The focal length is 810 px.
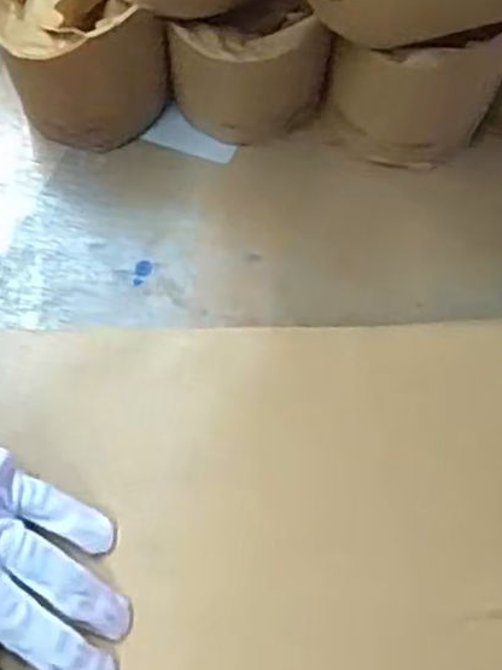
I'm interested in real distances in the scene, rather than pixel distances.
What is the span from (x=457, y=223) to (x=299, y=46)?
157 mm

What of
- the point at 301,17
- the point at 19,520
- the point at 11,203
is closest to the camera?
the point at 19,520

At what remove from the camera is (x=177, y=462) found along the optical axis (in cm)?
43.7

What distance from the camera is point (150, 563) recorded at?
0.419 m

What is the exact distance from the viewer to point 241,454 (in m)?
0.438

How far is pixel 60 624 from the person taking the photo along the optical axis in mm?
383

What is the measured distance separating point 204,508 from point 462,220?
0.239 meters

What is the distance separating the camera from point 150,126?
51.9 cm

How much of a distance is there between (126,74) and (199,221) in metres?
0.106

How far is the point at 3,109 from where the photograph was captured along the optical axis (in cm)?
52.2

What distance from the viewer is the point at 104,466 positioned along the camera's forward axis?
434 millimetres

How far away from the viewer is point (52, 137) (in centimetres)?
52.1

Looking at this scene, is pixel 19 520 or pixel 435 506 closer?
pixel 19 520

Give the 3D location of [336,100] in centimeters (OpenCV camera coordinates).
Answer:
(5.1, -14.1, 47.8)

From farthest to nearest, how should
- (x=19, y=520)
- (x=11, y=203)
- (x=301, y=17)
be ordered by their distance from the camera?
(x=11, y=203), (x=301, y=17), (x=19, y=520)

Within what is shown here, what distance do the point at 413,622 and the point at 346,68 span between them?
0.945 ft

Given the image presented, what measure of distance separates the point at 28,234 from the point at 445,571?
300mm

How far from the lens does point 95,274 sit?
49.0 centimetres

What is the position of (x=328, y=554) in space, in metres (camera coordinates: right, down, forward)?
(0.037, 0.106, 0.422)

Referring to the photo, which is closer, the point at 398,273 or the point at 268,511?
the point at 268,511

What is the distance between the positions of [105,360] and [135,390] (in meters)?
0.024

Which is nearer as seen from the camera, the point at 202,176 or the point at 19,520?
the point at 19,520

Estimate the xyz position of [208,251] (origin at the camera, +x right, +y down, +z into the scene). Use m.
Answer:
(-0.027, -0.052, 0.500)
